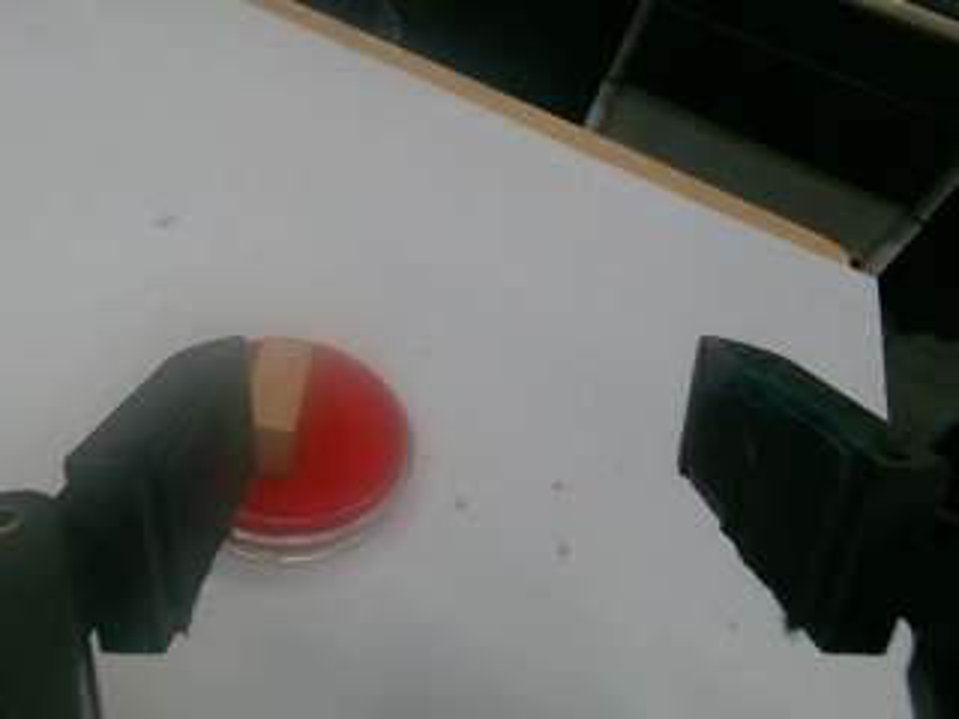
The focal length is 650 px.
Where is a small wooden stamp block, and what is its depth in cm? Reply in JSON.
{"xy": [280, 405], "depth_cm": 17.6}
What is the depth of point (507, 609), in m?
0.19
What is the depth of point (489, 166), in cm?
40.2
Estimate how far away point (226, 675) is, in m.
0.16
